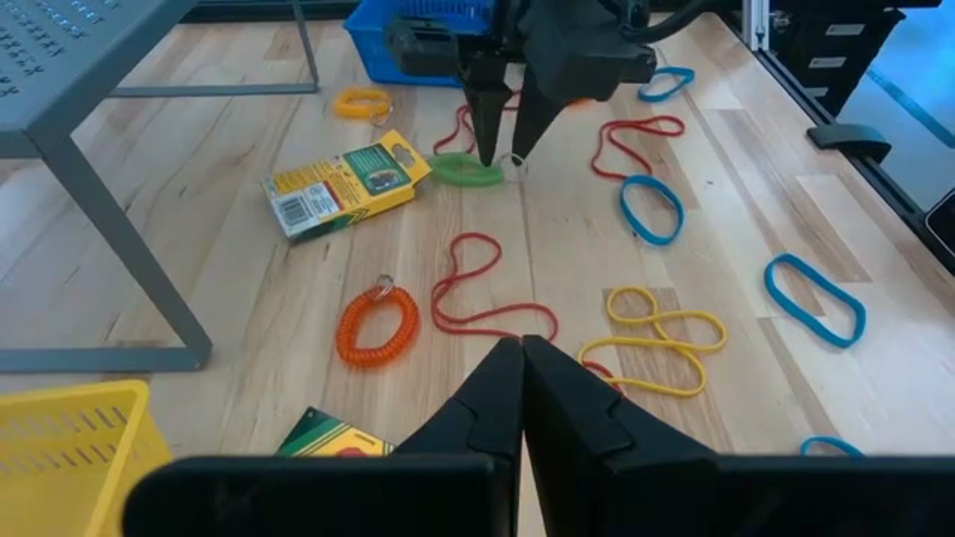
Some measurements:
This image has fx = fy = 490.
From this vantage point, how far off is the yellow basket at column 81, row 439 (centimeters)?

Around 21.8cm

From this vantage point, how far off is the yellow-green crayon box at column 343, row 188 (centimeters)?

Around 35.9cm

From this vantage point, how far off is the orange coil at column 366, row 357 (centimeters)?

Around 27.1cm

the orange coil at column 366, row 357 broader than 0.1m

No

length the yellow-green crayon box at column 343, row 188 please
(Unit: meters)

Around 0.115m

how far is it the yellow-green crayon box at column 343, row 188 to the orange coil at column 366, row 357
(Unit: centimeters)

Around 14.5cm

